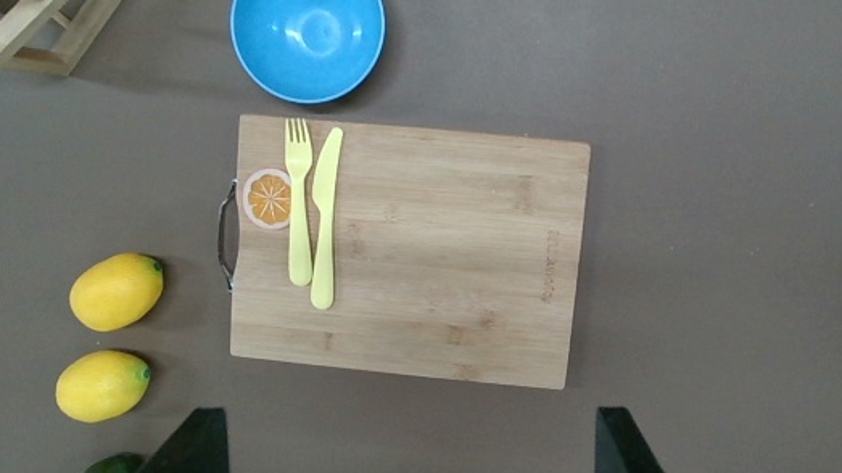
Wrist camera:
the orange located at 266,190 breadth: 0.044 m.
distance camera to the orange located at 266,190: 0.587 m.
